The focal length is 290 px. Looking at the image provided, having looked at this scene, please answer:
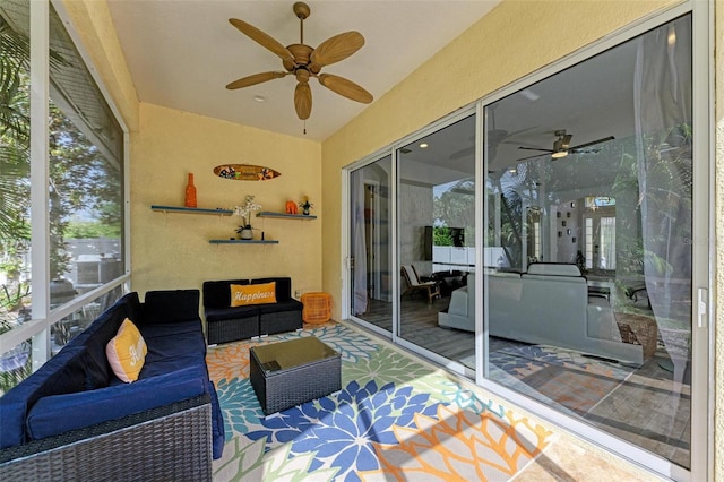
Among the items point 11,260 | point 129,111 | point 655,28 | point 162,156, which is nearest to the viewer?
point 11,260

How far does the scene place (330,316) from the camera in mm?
4844

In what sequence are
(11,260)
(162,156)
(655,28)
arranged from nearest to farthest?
1. (11,260)
2. (655,28)
3. (162,156)

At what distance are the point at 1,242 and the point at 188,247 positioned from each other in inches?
120

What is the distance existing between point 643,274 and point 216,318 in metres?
4.00

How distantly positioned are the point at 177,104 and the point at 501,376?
4.95 meters

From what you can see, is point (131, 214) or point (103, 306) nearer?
point (103, 306)

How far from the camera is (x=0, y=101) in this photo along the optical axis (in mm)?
1236

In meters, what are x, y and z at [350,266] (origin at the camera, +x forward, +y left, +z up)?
(4.64, 0.19, -0.41)

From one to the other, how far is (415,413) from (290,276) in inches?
129

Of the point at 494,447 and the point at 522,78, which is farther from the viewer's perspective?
the point at 522,78

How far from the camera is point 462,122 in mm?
2785

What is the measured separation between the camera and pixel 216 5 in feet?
7.41

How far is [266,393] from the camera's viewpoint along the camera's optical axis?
82.0 inches

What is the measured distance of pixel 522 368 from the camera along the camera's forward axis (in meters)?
2.47

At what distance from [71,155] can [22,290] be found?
1.19m

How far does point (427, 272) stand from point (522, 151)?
5.40 feet

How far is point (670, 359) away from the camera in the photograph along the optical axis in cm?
161

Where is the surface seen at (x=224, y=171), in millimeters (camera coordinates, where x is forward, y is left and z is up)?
(4332, 2079, 1052)

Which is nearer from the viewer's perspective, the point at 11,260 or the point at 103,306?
the point at 11,260

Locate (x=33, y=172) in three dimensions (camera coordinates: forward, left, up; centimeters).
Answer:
(148, 170, 35)

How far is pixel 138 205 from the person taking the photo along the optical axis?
3840mm

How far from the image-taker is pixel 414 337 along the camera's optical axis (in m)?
3.44
